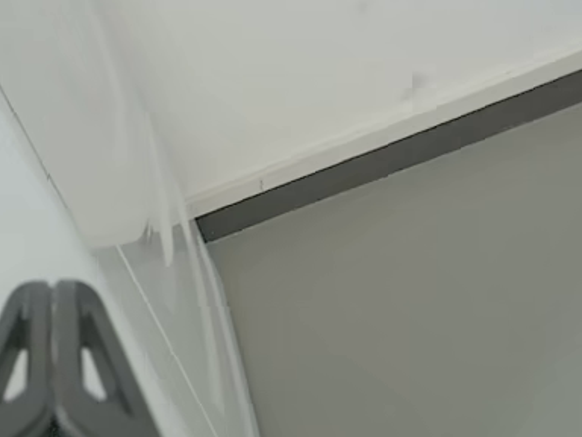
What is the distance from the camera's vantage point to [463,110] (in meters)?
1.048

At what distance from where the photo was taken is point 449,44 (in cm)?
101.7

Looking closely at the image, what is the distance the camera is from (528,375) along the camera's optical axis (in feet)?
2.517

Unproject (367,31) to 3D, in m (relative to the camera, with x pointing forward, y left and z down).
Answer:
(0.987, -0.084, -0.225)

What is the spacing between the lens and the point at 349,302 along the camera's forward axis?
0.916 m

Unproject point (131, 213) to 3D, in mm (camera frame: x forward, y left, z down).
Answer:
(521, 108, -5)

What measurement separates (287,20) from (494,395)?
485 mm

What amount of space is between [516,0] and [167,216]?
516 millimetres

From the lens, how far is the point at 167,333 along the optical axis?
0.485 meters

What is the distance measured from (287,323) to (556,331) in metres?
0.269

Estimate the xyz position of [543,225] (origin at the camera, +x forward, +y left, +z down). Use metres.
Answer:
(0.927, -0.258, 0.009)

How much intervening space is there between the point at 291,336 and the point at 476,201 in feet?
0.908

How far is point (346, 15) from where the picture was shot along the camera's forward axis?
972 mm

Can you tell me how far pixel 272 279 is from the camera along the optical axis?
0.995m

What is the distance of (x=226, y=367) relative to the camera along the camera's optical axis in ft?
2.354

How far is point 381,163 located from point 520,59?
0.196 m

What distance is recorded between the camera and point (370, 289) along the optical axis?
925 millimetres
